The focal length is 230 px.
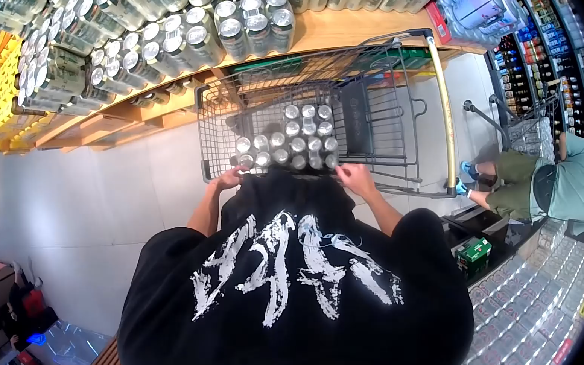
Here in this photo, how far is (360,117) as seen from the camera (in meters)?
0.792

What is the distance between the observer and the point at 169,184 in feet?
4.058

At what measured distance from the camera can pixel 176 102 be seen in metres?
0.940

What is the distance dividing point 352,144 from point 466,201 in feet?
4.626

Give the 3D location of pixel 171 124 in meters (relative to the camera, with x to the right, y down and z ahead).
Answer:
(-0.729, -0.350, 1.237)

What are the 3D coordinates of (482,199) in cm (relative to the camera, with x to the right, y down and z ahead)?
(125.6, 12.4, 112.3)

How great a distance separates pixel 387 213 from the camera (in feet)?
1.862

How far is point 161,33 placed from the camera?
0.440 m

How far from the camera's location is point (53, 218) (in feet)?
5.624

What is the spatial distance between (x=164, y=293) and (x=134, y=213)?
1.443m

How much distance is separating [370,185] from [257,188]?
323mm

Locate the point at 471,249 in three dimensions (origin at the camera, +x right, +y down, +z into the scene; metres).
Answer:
(1.077, 0.402, 1.013)

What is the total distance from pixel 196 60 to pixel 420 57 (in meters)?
0.939

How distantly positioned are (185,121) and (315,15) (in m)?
0.964

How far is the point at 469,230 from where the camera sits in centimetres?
122.6

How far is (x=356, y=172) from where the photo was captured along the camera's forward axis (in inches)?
25.41

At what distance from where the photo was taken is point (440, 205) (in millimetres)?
1540
